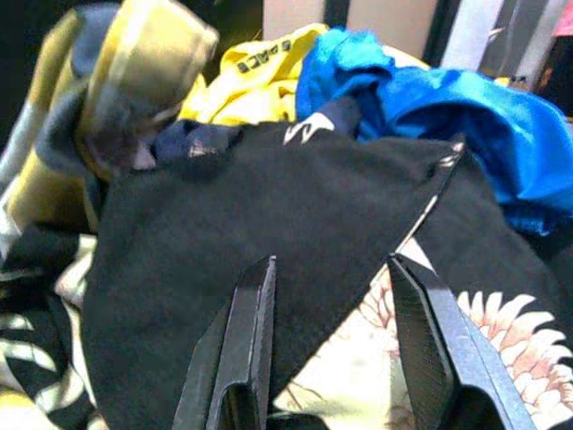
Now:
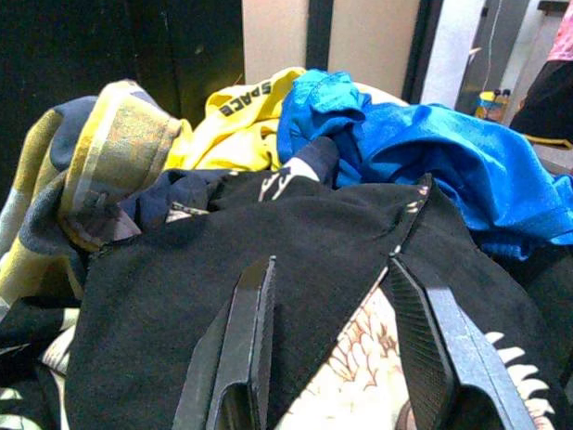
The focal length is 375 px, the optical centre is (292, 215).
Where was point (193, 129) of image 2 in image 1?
[207, 84]
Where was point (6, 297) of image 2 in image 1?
[18, 220]
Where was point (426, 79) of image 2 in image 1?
[444, 57]
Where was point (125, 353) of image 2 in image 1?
[145, 284]
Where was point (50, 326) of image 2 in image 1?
[64, 253]
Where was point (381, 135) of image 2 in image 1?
[407, 96]
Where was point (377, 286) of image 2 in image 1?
[411, 236]
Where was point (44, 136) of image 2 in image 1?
[62, 48]
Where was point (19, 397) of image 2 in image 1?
[30, 325]
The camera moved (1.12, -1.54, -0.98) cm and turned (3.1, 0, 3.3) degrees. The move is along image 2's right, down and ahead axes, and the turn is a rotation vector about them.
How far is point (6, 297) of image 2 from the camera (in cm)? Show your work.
In image 1: (18, 220)
Lens distortion: small
Without the rotation = (18, 220) rotated by (-3.1, 0, -3.3) degrees = (18, 256)
Parallax in y = 256 − 297 = -41 px
Pixels from centre = 256 − 215 = 41 px
Depth = (focal length × move down − pixels from centre × move ahead) ÷ parallax = (375 × (-1.54) − 41 × (-0.98)) ÷ (-41) = (-577.5 − (-40.18)) ÷ (-41) = -537.32 ÷ (-41) = 13.1 cm
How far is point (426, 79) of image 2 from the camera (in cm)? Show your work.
In image 1: (444, 57)
Lens distortion: small
Without the rotation = (444, 57) rotated by (-3.1, 0, -3.3) degrees = (432, 72)
Parallax in y = 72 − 79 = -7 px, too small to triangulate
Depth by eye ≈ 95.6 cm
